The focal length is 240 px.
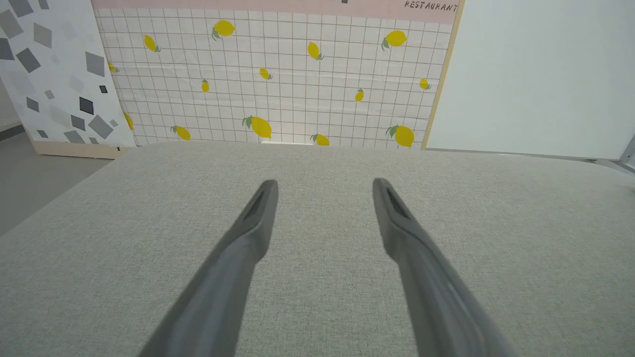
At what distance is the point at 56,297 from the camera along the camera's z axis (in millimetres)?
209

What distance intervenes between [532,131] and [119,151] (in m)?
1.958

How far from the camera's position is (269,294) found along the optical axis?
22.4 cm

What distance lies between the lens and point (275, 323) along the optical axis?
20.4 centimetres

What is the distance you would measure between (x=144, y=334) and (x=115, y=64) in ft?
3.588

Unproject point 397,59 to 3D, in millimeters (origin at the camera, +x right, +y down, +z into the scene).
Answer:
(292, -396, 871)

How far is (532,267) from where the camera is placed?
0.250 meters

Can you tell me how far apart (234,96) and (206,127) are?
0.649 feet

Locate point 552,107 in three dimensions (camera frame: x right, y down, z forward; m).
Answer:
(1.102, -0.292, 1.090)

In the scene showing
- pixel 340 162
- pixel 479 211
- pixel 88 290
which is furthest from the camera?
pixel 340 162

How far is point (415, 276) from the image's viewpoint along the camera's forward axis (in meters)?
0.080

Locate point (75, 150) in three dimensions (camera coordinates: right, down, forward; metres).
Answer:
(-1.152, -0.091, 1.125)

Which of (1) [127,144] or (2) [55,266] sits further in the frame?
(1) [127,144]

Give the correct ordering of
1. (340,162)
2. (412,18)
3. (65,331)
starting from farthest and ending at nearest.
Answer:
(412,18) → (340,162) → (65,331)

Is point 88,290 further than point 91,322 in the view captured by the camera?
Yes

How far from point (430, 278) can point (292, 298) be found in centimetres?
17.9

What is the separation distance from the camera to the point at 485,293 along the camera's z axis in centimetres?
22.8

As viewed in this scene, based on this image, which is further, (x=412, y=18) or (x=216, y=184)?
(x=412, y=18)

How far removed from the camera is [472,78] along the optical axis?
1.037 metres

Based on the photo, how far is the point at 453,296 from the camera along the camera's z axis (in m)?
0.068

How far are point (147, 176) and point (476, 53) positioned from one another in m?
1.216

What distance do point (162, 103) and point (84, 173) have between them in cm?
48.5

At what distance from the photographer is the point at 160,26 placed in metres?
0.839
